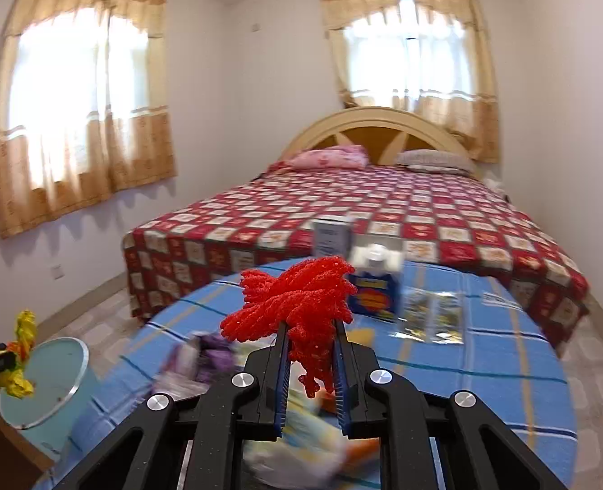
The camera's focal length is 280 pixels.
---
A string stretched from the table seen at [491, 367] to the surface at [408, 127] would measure 2.40 meters.
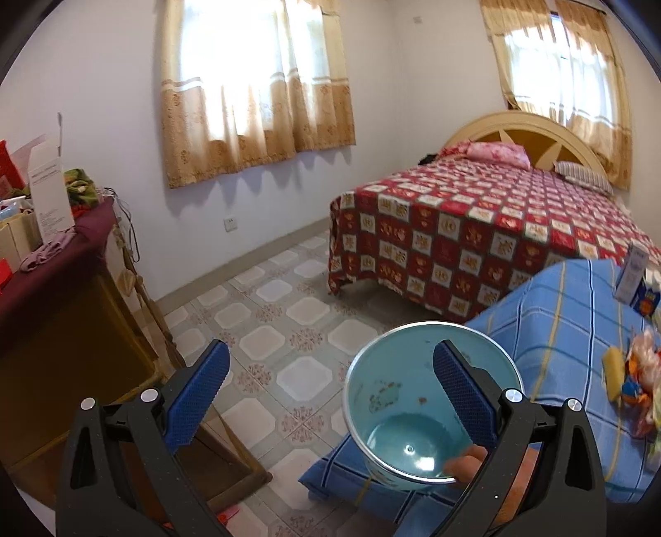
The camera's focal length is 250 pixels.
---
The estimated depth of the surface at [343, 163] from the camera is 2.10 meters.
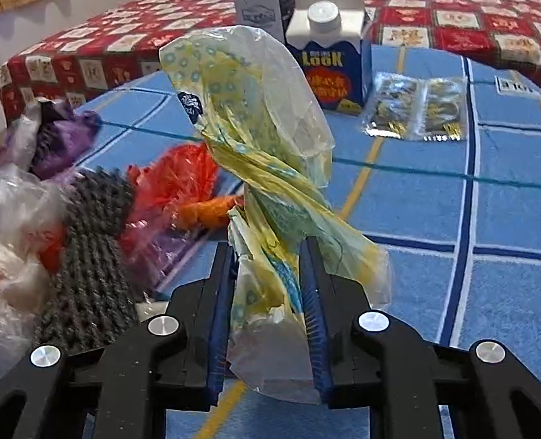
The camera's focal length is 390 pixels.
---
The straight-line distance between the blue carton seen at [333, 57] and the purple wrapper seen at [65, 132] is 0.24 meters.
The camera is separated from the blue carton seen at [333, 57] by 0.33 meters.
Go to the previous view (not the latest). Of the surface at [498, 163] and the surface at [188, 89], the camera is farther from the surface at [498, 163].
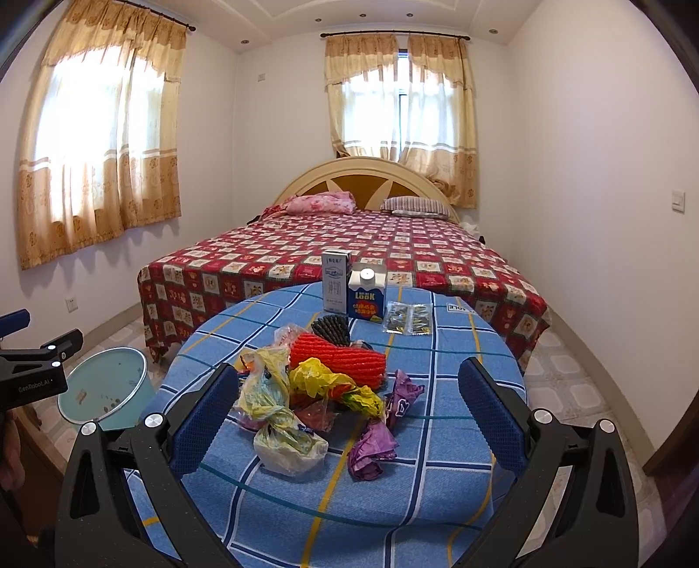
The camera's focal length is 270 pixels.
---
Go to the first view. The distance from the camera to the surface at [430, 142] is 2.15 meters.
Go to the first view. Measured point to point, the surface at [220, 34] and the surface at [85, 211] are 2.37 meters apart.
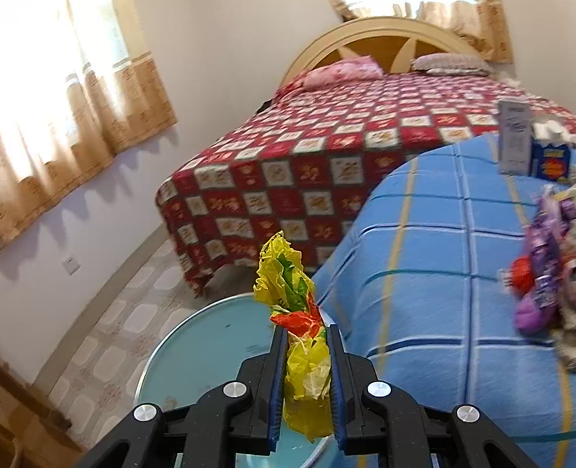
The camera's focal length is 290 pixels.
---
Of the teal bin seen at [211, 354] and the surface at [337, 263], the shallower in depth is the teal bin seen at [211, 354].
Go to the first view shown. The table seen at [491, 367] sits 0.24 meters from the camera.
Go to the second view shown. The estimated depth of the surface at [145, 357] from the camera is 0.27 meters.
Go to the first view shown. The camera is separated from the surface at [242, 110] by 2.79 meters.
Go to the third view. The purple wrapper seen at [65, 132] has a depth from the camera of 0.21 meters.
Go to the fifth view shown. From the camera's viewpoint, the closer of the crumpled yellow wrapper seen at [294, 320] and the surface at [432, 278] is the crumpled yellow wrapper seen at [294, 320].
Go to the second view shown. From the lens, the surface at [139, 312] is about 0.37 meters away.
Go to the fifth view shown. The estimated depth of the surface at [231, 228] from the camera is 1.01 meters.
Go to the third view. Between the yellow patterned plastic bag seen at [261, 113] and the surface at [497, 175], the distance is 0.20 meters.
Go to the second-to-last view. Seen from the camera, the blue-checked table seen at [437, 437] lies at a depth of 0.26 meters.
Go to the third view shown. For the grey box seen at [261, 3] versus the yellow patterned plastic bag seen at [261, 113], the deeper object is the grey box.
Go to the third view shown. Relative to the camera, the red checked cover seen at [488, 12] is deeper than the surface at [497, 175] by 0.34 meters.
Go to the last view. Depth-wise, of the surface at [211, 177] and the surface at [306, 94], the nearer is the surface at [211, 177].
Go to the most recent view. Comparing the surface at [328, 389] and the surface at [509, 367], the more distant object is the surface at [509, 367].
